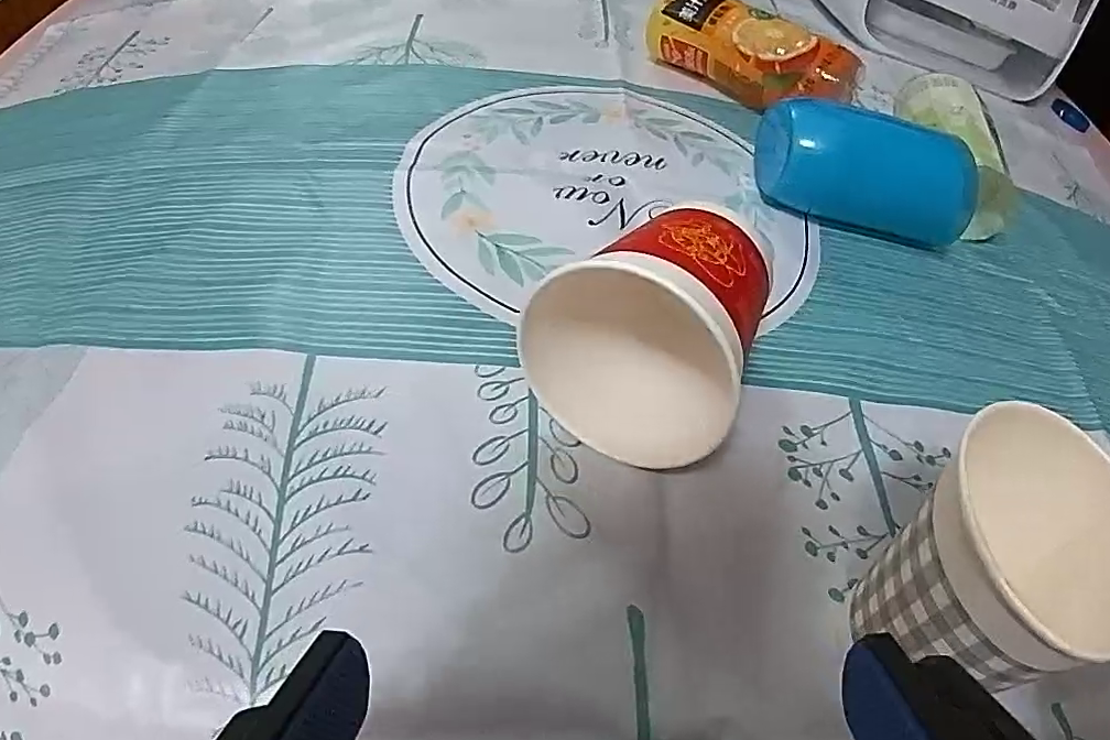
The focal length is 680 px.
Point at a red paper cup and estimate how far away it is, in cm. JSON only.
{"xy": [634, 338], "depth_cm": 19.7}
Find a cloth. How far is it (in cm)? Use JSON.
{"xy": [213, 403], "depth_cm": 21.0}
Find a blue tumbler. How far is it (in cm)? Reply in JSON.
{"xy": [842, 164], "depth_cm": 27.8}
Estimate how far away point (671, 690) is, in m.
0.188
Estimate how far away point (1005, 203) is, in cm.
31.6
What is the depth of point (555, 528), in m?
0.209
